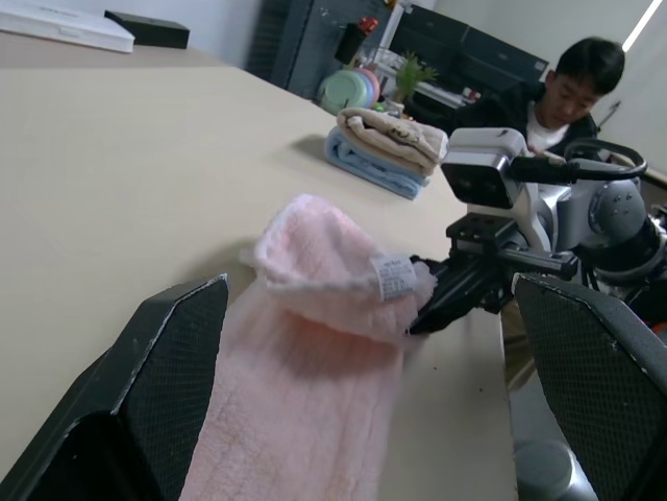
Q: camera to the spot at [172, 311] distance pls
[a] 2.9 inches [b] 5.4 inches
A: [a] 2.9 inches
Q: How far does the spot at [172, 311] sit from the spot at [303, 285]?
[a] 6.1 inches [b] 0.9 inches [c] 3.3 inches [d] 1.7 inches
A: [a] 6.1 inches
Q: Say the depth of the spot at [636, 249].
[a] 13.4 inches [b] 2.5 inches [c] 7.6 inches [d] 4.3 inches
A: [a] 13.4 inches
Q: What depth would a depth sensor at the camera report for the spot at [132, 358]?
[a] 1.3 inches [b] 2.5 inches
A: [b] 2.5 inches
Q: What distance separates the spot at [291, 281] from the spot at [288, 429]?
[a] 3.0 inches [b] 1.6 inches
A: [a] 3.0 inches
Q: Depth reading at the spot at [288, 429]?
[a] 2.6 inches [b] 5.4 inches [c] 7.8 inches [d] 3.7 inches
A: [c] 7.8 inches
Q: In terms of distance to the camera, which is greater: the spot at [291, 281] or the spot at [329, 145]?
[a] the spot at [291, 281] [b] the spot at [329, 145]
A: [b] the spot at [329, 145]
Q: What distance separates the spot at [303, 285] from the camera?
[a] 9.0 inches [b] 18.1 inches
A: [a] 9.0 inches
